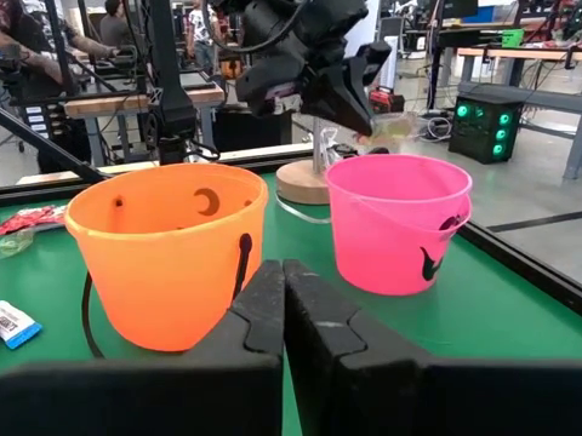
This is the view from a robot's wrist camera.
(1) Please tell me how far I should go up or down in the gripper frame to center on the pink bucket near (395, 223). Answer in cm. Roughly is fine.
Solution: 8 cm down.
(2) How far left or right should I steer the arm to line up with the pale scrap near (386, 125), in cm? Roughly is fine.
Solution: 14 cm right.
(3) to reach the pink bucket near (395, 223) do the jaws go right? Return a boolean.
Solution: True
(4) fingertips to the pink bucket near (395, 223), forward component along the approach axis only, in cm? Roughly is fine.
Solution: Approximately 24 cm.
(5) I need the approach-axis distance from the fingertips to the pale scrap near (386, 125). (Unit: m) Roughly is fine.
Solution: Approximately 0.31 m.
